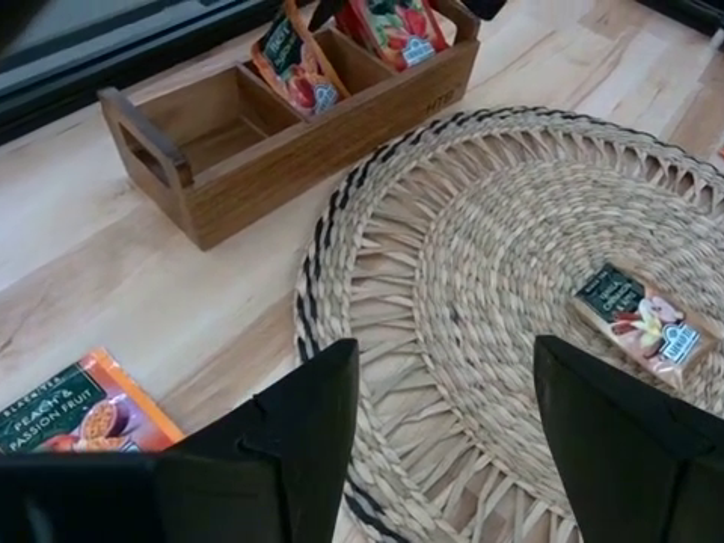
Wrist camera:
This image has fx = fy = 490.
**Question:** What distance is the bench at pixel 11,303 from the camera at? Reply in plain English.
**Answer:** Looks like 260 millimetres.

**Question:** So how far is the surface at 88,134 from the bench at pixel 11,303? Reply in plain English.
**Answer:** I'd say 127 millimetres.

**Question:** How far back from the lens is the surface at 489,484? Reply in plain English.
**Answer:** 222 millimetres.

